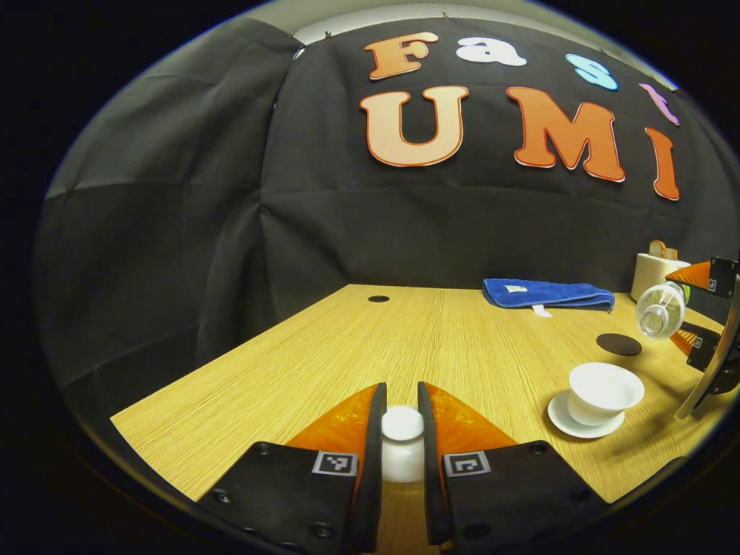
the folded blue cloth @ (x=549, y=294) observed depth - 0.497m
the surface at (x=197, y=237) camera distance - 0.475m
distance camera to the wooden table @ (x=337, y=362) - 0.315m
